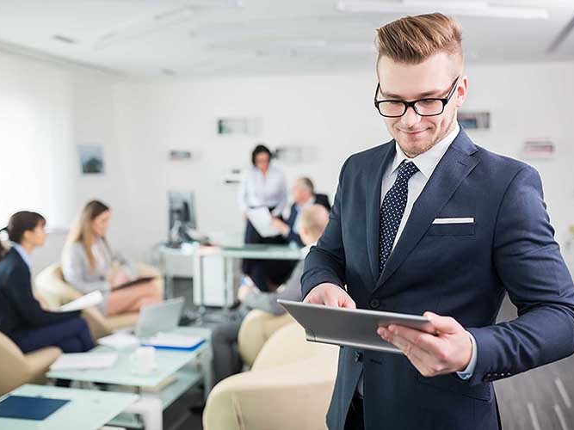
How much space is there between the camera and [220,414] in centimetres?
225

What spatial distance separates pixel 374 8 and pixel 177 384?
2.92 meters

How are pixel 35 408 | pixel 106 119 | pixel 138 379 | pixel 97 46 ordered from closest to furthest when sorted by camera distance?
pixel 35 408 < pixel 138 379 < pixel 97 46 < pixel 106 119

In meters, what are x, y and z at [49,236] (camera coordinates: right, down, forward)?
(-2.61, 0.24, 6.19)

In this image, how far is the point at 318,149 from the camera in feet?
23.5

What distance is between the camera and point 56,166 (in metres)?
6.33

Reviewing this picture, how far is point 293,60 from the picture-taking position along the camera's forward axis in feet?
20.6

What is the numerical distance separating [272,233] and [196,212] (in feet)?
6.39

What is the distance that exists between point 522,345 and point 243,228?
6683mm

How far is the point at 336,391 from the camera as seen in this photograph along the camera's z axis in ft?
4.46

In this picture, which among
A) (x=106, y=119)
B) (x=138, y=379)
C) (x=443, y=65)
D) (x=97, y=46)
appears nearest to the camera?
(x=443, y=65)

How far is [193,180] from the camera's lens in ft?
25.3

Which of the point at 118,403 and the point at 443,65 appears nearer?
the point at 443,65

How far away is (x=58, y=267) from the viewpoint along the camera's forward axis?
4750 millimetres

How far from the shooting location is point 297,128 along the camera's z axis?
285 inches

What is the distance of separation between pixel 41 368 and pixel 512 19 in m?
4.22

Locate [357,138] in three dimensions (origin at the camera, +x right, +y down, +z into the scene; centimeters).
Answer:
(88, -96, 700)

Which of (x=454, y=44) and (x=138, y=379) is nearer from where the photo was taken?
(x=454, y=44)

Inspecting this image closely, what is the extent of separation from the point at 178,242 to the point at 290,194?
71.7 inches

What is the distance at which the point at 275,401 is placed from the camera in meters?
2.19

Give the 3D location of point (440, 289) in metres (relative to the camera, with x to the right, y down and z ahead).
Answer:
(0.30, 0.15, 1.10)

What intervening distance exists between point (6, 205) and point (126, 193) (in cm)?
239
